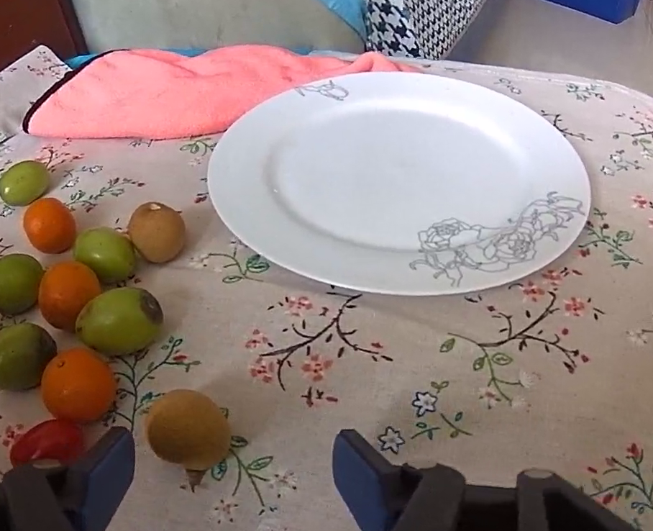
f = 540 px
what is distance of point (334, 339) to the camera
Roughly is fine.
21 centimeters
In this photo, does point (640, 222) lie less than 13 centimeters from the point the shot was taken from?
no
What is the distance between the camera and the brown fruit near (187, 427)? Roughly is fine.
17 centimeters
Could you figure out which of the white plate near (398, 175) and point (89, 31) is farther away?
point (89, 31)
